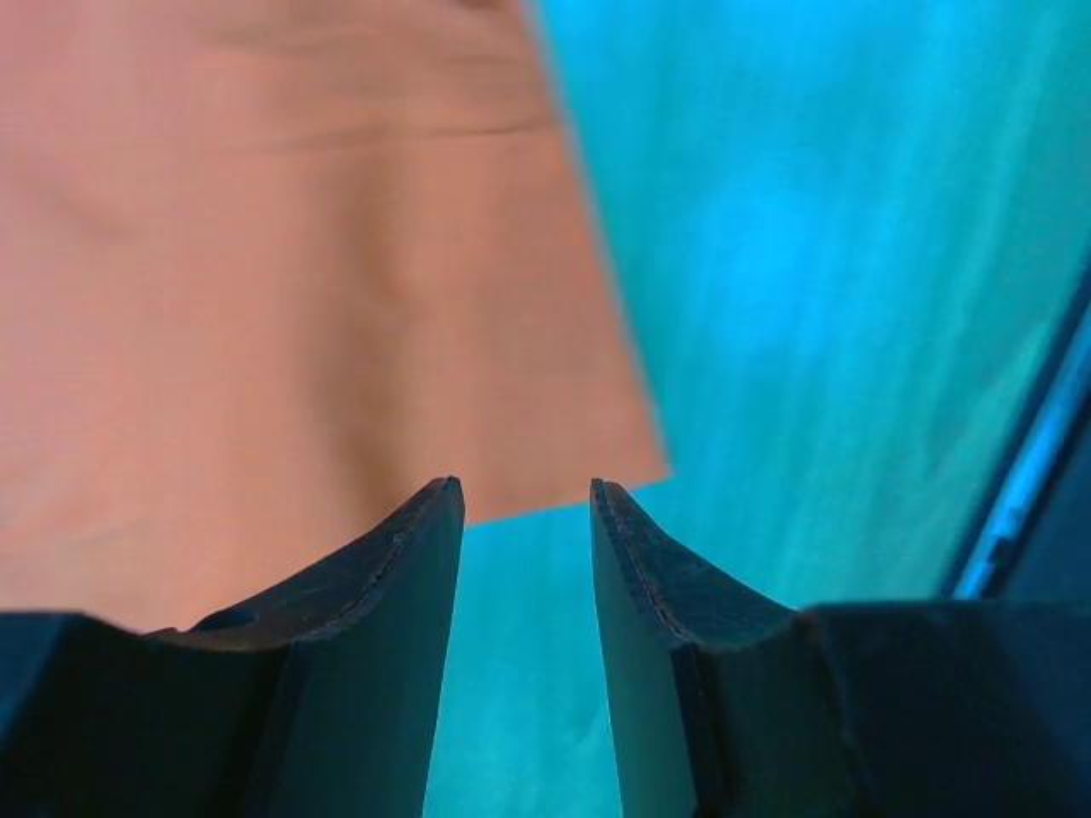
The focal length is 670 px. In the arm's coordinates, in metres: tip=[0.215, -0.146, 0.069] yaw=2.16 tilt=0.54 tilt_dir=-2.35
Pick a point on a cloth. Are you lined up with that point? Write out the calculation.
Cloth: at (304, 288)
Where the gripper would land: (553, 404)
Offset right in the picture ~ -0.073 m
Offset up in the picture ~ 0.034 m
Picture right, in the arm's axes = (cos(yaw), sin(yaw)) = (cos(2.16), sin(2.16)) = (-0.556, 0.831)
Picture up, in the arm's axes = (-sin(yaw), cos(yaw)) = (-0.831, -0.556)
Move = offset right * picture right + offset up * picture up = -0.073 * (-0.556, 0.831) + 0.034 * (-0.831, -0.556) = (0.012, -0.080) m
Goal = tip + move = (0.215, -0.146) + (0.012, -0.080) = (0.227, -0.226) m
Distance to move = sqrt(0.012**2 + (-0.080)**2) = 0.081 m
Lined up (within 0.02 m)? 0.081 >= 0.02, so no
